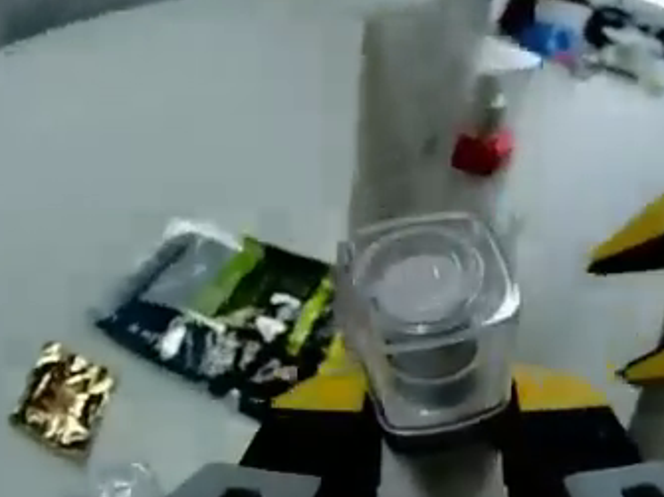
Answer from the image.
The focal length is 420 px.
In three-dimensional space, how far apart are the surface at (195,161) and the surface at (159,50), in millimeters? 364 millimeters
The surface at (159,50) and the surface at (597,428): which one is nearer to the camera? the surface at (597,428)
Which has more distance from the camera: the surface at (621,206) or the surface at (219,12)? the surface at (219,12)
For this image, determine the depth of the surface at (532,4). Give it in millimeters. 755 millimeters
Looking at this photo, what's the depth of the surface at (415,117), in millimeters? 117 millimeters
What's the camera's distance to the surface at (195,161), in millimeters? 368 millimeters
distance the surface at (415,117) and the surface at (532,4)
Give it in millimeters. 915 millimeters
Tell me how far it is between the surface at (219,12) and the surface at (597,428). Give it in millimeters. 945 millimeters
